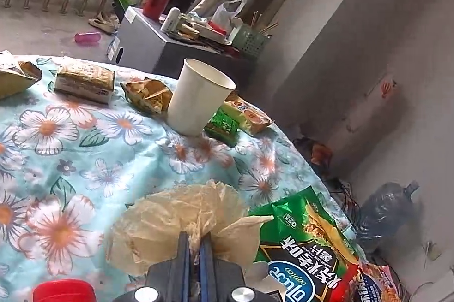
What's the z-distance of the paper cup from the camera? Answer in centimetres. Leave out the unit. 32.5
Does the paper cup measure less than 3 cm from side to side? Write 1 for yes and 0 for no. 0
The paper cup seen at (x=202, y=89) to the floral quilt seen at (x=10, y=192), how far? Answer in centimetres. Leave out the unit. 23.5
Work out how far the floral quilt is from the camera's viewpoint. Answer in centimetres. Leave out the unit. 19.4
